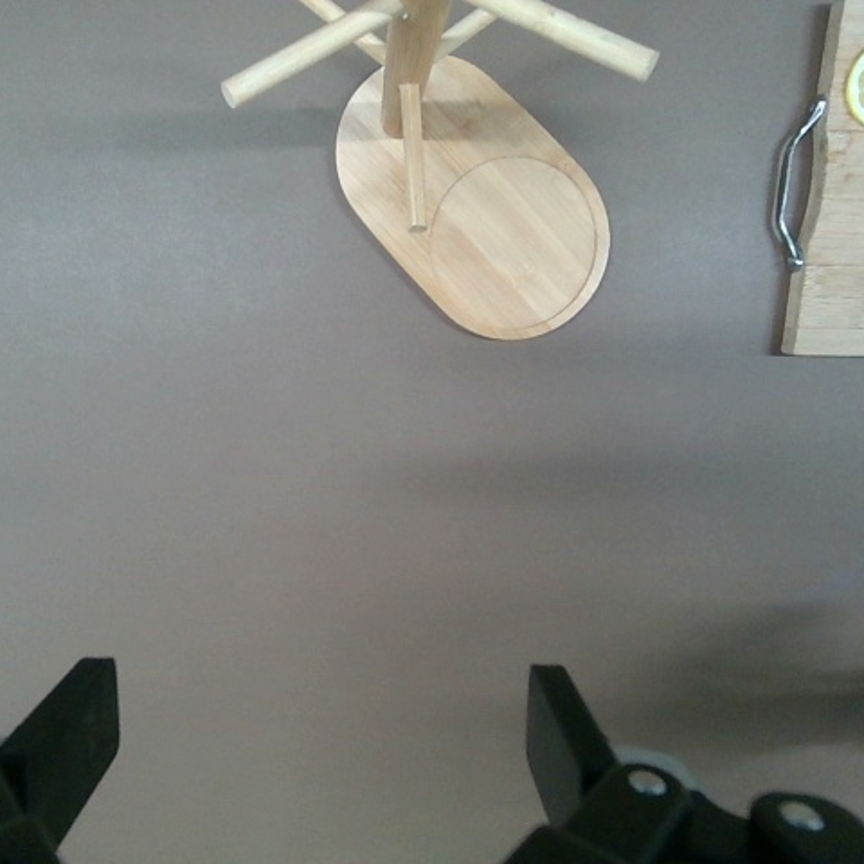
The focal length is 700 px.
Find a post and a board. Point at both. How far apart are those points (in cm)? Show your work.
Post: at (416, 31), depth ≈ 29.1 cm
Board: at (863, 296), depth ≈ 50.2 cm
Difference across the image ≈ 34.6 cm
Depth difference = 50.2 - 29.1 = 21.1 cm
Total distance = √(difference across the image² + depth difference²) = √(34.6² + 21.1²) = 40.5 cm
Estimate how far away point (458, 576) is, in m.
0.56
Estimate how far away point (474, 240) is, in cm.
49.7
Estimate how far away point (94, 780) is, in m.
0.14
